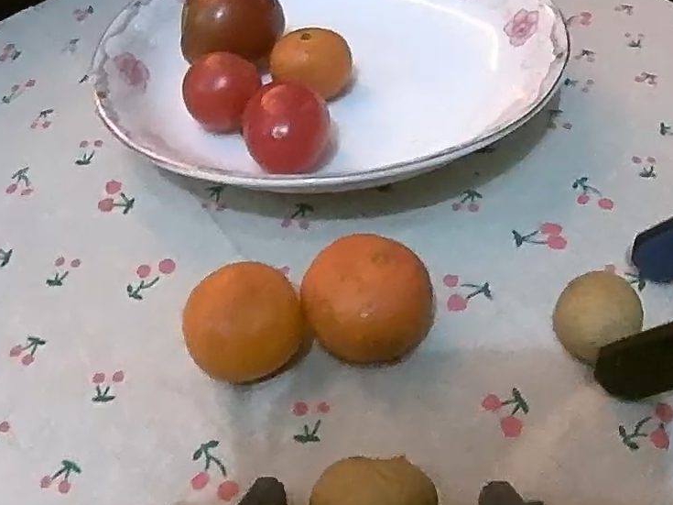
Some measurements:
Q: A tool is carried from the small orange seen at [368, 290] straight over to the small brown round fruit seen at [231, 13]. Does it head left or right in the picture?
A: left
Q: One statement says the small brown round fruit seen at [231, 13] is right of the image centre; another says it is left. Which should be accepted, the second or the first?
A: the second
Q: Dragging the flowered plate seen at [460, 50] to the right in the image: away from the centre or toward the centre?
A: away from the centre
